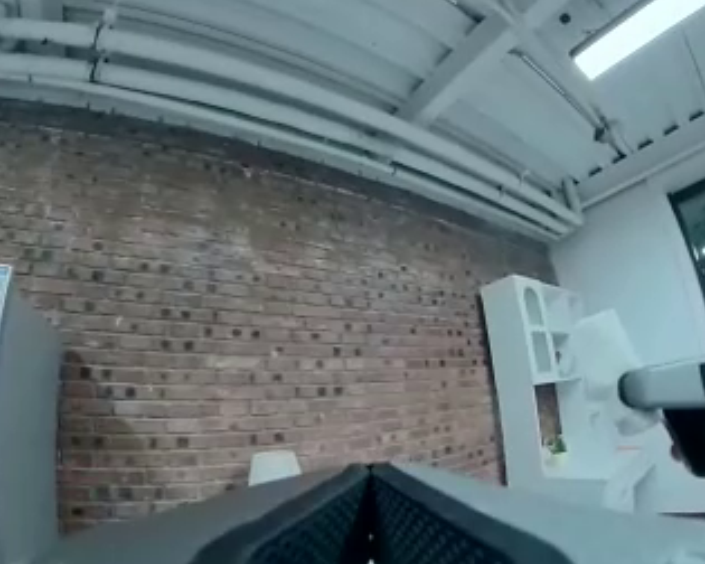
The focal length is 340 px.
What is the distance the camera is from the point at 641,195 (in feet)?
6.730

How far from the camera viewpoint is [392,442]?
56.37 inches

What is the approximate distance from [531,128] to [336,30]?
4.635 feet

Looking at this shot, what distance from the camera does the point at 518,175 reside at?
2.411 meters

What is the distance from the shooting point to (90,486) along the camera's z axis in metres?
0.831

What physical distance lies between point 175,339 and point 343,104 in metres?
1.175

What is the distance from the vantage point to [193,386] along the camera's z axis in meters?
1.116

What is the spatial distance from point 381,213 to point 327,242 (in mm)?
419

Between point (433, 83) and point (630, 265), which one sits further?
point (630, 265)

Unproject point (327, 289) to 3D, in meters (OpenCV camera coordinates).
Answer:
(-0.112, 0.036, 1.525)

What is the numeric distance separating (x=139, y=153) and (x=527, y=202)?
235.3cm

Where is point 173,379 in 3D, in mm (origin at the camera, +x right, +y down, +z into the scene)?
(-635, 344, 1091)

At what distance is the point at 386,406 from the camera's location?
1474 mm

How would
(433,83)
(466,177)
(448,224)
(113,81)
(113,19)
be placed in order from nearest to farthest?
(113,19) < (113,81) < (433,83) < (466,177) < (448,224)

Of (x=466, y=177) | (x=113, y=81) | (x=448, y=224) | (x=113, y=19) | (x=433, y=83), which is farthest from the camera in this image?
(x=448, y=224)

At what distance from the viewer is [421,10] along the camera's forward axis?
1278 millimetres

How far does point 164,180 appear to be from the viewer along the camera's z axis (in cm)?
129.6

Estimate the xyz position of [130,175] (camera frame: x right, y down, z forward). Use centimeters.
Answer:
(-92.0, -44.5, 122.8)

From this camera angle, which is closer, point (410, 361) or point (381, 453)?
point (381, 453)

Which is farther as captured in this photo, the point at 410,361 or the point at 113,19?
the point at 410,361

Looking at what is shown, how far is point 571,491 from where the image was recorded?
4.169ft

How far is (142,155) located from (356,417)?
1.467 meters

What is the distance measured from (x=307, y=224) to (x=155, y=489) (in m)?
1.249
